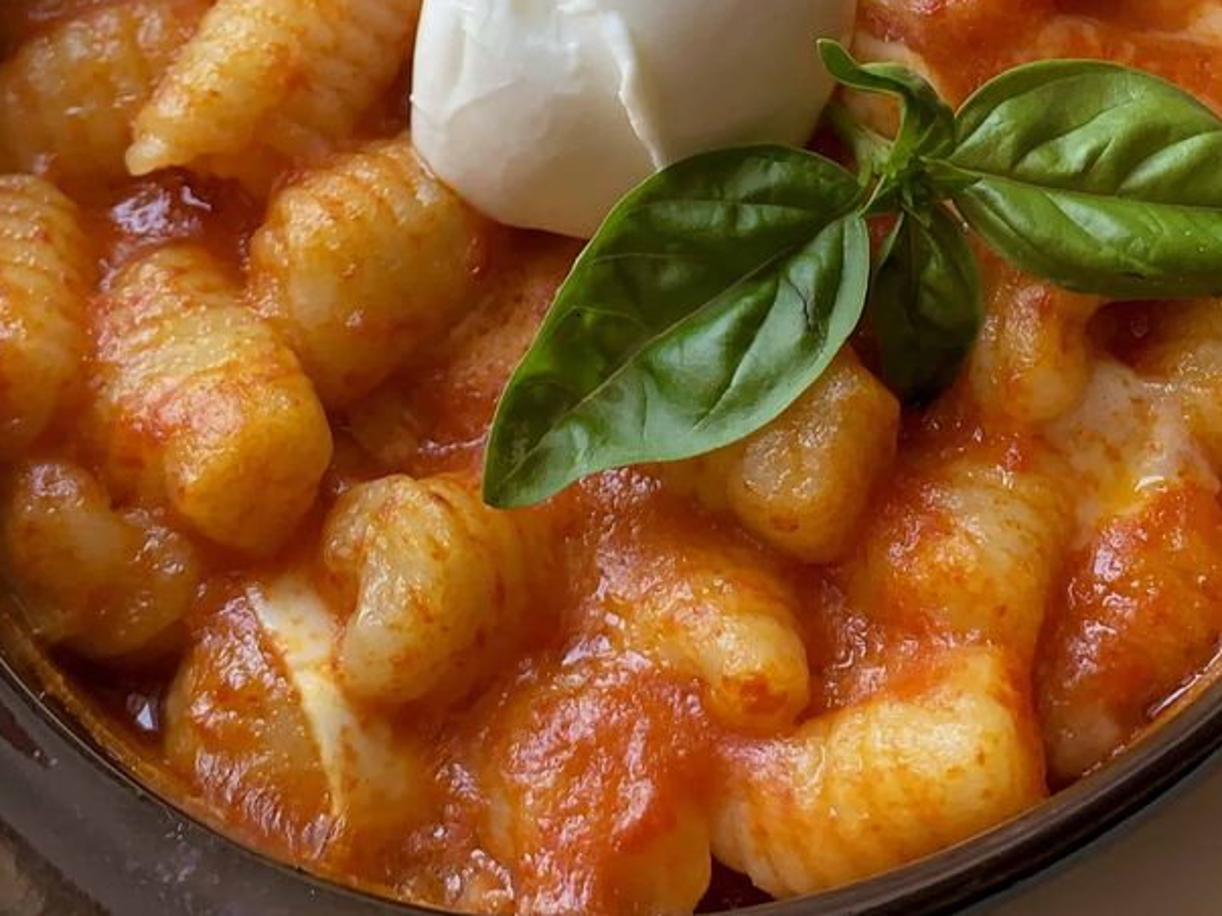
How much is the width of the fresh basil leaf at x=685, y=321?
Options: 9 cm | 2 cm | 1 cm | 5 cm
2 cm

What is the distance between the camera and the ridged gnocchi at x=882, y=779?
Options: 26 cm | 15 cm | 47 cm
26 cm

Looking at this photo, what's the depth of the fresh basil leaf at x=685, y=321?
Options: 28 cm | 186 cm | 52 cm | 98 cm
28 cm

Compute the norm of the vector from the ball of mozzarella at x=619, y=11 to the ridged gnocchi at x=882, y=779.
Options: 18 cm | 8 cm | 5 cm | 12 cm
8 cm

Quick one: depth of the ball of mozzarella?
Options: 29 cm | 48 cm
29 cm

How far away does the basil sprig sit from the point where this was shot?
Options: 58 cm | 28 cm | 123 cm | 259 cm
28 cm

